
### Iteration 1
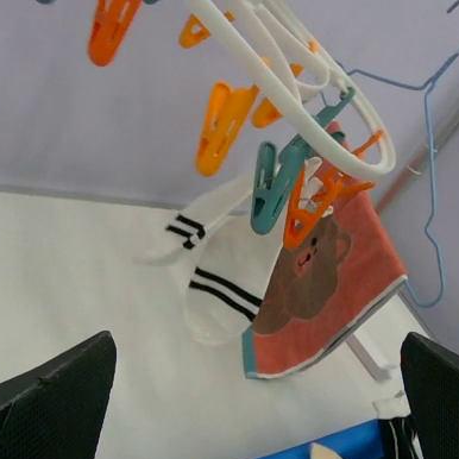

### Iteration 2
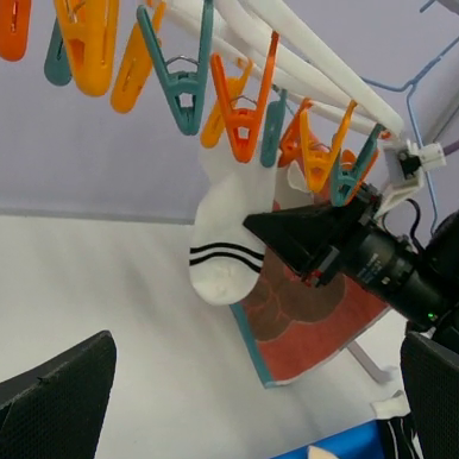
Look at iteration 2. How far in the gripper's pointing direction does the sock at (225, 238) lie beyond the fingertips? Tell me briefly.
10.4in forward.
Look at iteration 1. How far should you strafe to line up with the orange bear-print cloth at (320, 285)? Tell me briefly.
2.7in to the right to line up with the orange bear-print cloth at (320, 285).
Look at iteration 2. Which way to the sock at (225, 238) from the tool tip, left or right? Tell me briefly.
The answer is left.
